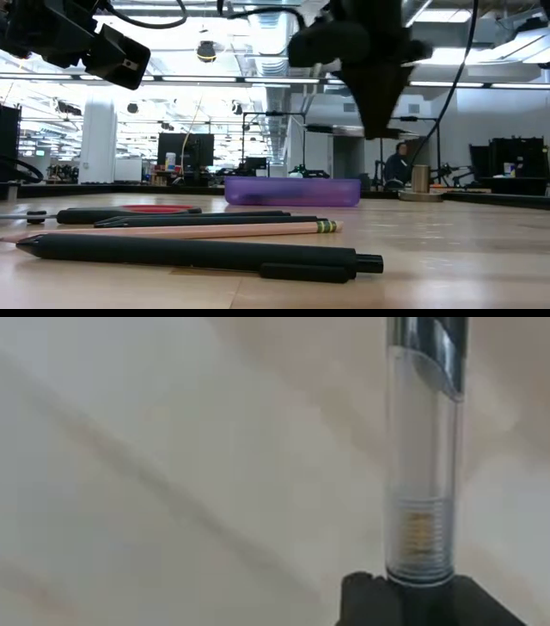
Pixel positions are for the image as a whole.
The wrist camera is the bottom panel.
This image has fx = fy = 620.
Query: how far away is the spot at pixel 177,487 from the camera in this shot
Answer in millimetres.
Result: The camera sees the spot at pixel 177,487 at a depth of 184 millimetres.
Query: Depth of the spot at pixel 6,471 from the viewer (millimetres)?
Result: The spot at pixel 6,471 sits 177 millimetres from the camera.
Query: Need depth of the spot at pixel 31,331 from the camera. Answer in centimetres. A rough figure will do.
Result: The estimated depth of the spot at pixel 31,331 from the camera is 17 centimetres.
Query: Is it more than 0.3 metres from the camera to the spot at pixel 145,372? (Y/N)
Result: N
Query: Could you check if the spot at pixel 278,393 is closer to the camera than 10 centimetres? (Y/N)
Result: N
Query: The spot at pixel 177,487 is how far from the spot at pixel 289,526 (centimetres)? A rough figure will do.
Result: A straight line from the spot at pixel 289,526 to the spot at pixel 177,487 would be 4 centimetres long.
